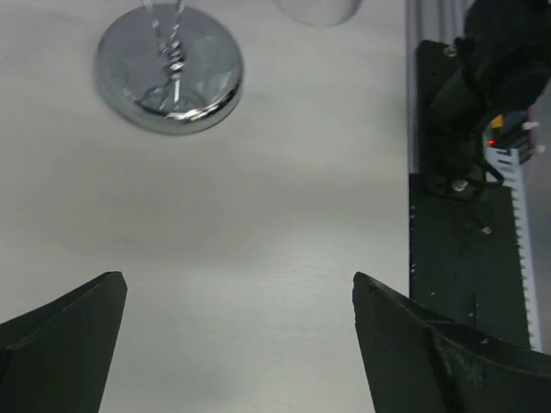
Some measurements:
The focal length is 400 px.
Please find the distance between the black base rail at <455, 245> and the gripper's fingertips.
It's 32.3 centimeters.
